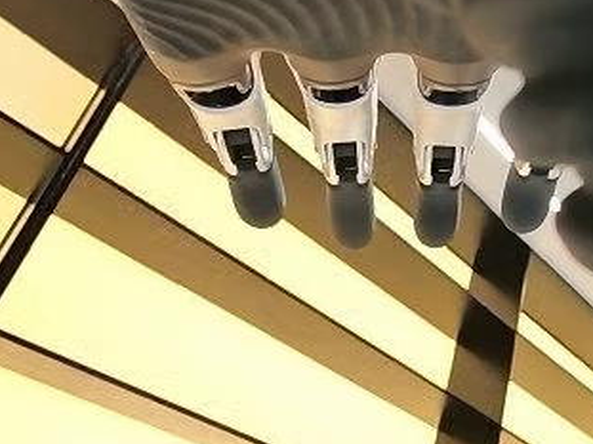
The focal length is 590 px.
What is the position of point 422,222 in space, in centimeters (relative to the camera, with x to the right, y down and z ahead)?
(4.0, 0.0, 18.9)

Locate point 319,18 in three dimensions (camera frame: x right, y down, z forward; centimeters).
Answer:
(0.4, -2.7, 9.0)

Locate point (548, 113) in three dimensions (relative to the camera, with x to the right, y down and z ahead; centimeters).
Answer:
(2.7, -1.1, 6.4)

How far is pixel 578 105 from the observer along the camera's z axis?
0.061 meters

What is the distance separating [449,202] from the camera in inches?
7.14

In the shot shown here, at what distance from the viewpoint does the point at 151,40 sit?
0.106m

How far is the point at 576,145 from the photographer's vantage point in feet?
0.206

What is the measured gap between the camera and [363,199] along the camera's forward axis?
184 mm

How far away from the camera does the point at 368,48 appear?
9.4cm

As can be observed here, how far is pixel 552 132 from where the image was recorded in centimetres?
6.4

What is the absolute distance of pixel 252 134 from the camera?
5.90 inches

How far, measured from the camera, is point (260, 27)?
95 millimetres
